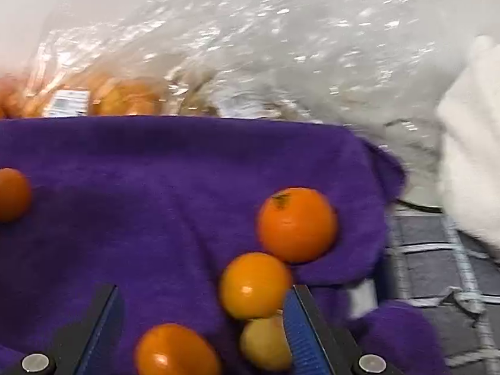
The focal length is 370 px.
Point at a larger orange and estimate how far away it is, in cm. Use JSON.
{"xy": [296, 224], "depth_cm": 18.4}
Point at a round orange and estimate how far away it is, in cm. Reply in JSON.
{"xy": [254, 284], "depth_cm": 16.3}
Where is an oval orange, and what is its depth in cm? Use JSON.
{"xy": [177, 358], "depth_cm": 13.6}
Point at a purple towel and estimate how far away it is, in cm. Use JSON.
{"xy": [161, 176], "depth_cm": 27.3}
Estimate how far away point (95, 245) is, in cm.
22.3
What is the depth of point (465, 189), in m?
0.196
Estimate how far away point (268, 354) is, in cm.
14.2
